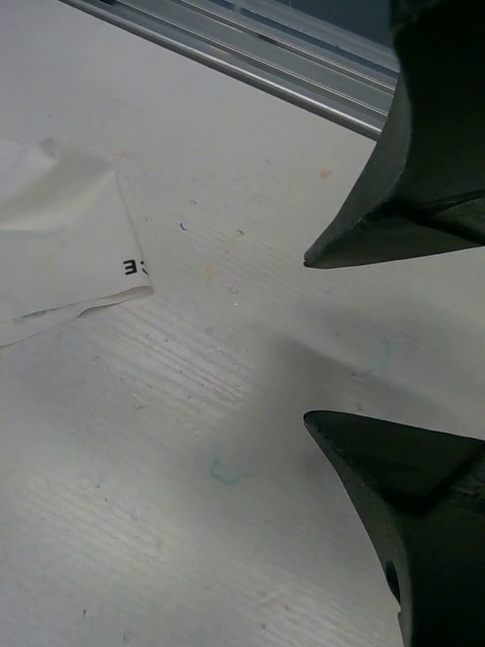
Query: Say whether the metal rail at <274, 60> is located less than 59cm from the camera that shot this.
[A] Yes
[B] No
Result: A
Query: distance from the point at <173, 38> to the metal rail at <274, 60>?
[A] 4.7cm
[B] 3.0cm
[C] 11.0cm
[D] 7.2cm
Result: D
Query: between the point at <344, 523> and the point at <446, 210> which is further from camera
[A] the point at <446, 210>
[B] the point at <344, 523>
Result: B
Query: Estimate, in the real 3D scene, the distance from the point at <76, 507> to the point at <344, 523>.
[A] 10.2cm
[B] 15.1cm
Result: A
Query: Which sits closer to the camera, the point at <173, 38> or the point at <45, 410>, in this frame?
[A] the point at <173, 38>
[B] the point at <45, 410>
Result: B
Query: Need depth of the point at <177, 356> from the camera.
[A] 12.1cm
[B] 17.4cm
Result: B
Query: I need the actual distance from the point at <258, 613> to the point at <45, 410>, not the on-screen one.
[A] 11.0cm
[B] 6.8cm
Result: A
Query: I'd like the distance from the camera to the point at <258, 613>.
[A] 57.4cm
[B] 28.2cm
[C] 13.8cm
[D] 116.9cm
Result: C
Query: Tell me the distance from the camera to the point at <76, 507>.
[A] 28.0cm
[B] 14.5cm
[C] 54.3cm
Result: B
